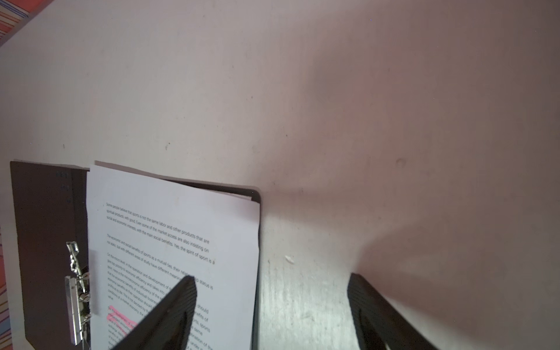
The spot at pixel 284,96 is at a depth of 11.4 cm.
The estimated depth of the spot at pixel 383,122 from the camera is 9.3 cm.
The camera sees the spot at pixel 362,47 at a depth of 9.5 cm.
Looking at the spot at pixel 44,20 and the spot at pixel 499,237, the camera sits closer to the spot at pixel 499,237.
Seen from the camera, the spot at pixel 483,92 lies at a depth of 7.7 cm.
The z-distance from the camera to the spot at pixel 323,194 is 10.8 cm.
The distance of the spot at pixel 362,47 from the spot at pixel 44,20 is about 40.0 cm.
